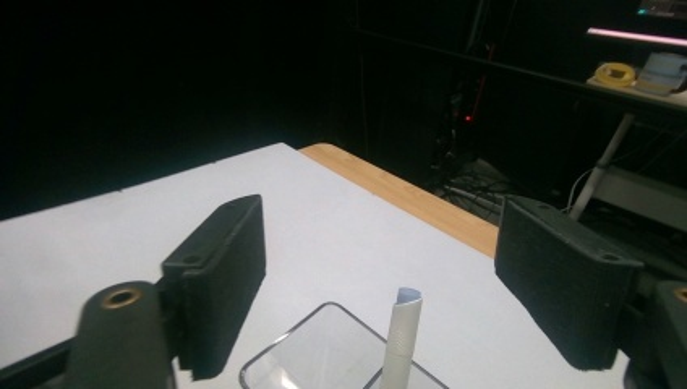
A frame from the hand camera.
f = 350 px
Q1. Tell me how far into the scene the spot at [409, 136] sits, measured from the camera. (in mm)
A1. 1712 millimeters.

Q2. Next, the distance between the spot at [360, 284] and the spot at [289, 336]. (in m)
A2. 0.179 meters.

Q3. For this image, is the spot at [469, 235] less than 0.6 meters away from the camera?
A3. Yes.

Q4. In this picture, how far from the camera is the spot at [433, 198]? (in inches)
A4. 21.0 inches.

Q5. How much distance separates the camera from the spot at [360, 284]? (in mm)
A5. 341 millimeters.

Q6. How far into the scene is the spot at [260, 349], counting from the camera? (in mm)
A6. 271 millimeters.

